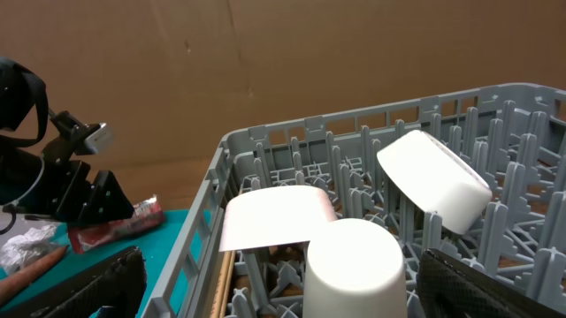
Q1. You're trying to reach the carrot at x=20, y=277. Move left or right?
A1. Left.

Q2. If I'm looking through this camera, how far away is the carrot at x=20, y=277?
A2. 36.1 centimeters.

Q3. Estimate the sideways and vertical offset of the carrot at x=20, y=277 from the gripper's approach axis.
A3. 33.1 centimeters left and 21.8 centimeters down.

